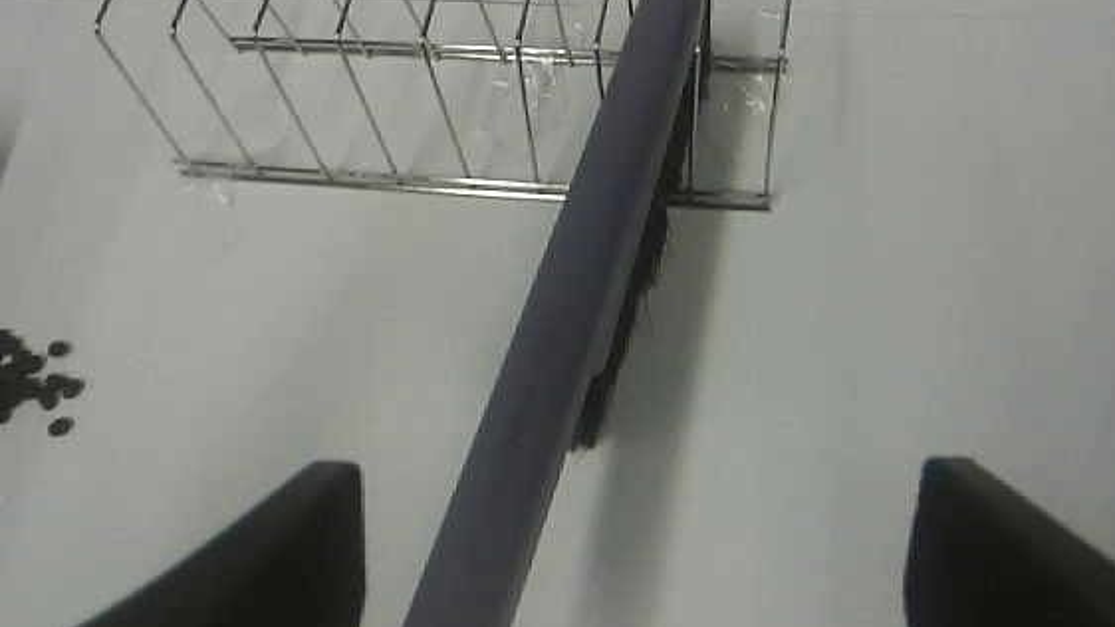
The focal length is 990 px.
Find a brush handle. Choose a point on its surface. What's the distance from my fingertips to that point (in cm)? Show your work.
Where the fingertips would meet: at (636, 528), depth: about 12.0 cm
Brush handle: at (461, 614), depth: about 28.3 cm
Forward = object depth - fingertip depth = 28.3 - 12.0 = 16.3 cm
Right of the fingertips: about -5.0 cm
Down from the fingertips: about 6.6 cm
Straight-line distance = sqrt(forward^2 + right^2 + down^2) = sqrt(16.3^2 + (-5.0)^2 + 6.6^2) = 18.3 cm
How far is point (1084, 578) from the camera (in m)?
0.089
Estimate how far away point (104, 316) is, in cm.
47.9
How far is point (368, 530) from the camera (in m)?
0.427
